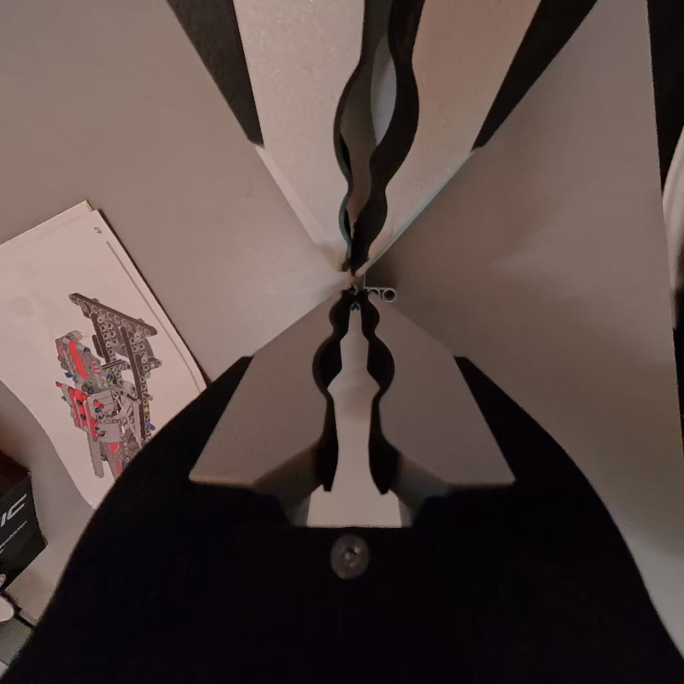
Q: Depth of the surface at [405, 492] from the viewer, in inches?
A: It's about 2.8 in away.
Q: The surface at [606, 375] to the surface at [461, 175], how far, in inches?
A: The distance is about 5.3 in.
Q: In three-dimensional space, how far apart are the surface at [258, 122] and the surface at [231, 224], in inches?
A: ~3.6 in
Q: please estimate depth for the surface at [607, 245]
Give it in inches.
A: That's 5.9 in.
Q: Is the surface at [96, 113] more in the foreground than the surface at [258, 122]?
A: No
